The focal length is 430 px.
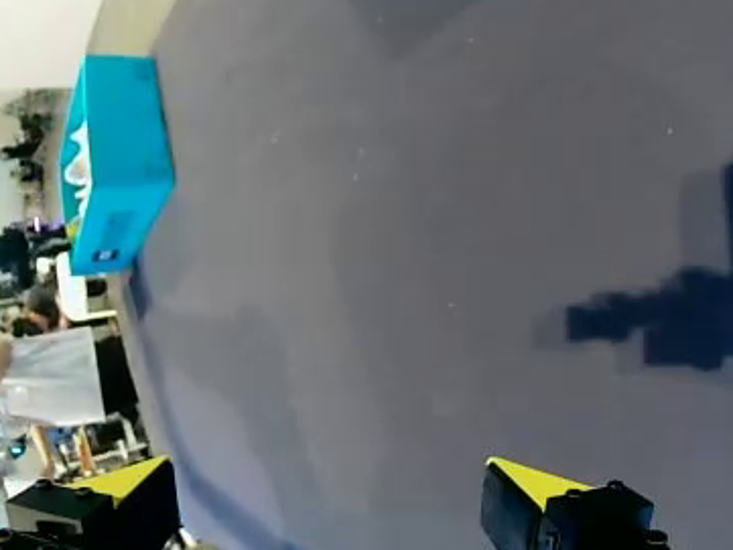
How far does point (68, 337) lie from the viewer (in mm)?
1442

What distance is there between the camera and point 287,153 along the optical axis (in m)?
0.415

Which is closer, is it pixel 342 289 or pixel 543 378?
pixel 543 378

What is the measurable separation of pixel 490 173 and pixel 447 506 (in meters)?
0.266

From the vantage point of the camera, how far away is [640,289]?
211mm

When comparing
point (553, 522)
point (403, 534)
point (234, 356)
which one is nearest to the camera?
point (553, 522)

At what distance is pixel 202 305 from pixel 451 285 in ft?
1.366

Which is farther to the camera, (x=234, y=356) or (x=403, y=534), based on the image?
(x=234, y=356)

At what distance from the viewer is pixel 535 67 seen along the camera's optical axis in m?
0.237

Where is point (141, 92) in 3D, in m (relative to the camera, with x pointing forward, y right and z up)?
(0.621, -0.382, 0.328)

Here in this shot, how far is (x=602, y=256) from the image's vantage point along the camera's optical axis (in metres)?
0.226

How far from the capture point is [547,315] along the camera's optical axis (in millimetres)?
254

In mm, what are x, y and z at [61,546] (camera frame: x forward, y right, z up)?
(52, -56, -50)

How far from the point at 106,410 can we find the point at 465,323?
1.727 m

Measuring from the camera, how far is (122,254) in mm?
769

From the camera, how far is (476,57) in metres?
0.265

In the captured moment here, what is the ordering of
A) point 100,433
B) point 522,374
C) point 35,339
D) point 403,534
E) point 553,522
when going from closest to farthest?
point 553,522 → point 522,374 → point 403,534 → point 35,339 → point 100,433

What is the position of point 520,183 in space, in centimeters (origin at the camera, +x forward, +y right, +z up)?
(25.8, 9.9, 5.9)

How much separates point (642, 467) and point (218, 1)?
69.5 cm

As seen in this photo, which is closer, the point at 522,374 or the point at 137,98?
the point at 522,374

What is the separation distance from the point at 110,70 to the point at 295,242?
0.534 metres

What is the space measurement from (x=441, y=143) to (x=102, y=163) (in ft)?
1.673

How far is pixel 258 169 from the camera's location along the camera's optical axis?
451 mm
